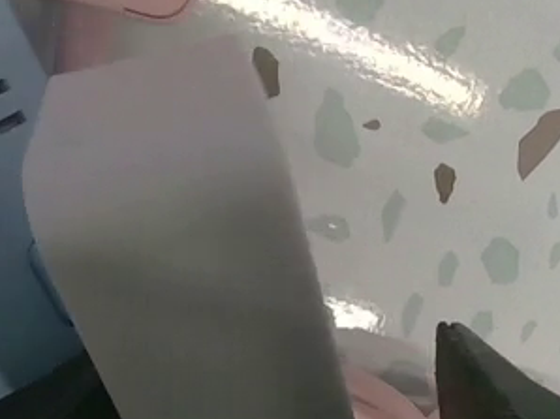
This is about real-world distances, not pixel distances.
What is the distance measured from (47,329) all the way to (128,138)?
59 millimetres

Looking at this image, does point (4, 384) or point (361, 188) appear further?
point (361, 188)

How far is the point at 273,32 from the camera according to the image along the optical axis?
0.190m

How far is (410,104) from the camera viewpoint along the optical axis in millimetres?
208

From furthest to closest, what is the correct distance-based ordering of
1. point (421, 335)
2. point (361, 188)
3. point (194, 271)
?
point (421, 335), point (361, 188), point (194, 271)

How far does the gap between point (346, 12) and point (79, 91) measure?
0.113 meters

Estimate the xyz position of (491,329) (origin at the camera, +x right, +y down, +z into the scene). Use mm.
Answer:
(71, 40, 242)

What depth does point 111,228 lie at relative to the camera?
0.275ft

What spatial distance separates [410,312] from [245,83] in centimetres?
15.2

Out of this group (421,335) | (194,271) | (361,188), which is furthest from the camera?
(421,335)

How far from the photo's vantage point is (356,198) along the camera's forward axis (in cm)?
21.2

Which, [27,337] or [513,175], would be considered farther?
[513,175]

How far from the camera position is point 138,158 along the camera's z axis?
0.082 meters

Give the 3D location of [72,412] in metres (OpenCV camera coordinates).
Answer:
(-0.027, 0.026, 0.097)

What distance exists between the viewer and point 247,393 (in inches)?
3.96

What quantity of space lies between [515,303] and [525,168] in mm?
47

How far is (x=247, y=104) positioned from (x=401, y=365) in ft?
0.541

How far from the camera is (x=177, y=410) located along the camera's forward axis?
0.101 m

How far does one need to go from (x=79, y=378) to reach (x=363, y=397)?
12.3cm

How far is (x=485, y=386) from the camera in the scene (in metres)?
0.103

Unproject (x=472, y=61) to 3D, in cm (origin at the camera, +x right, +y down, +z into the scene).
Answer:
(5.6, -4.3, 20.9)

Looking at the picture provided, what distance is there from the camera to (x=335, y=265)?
217 mm
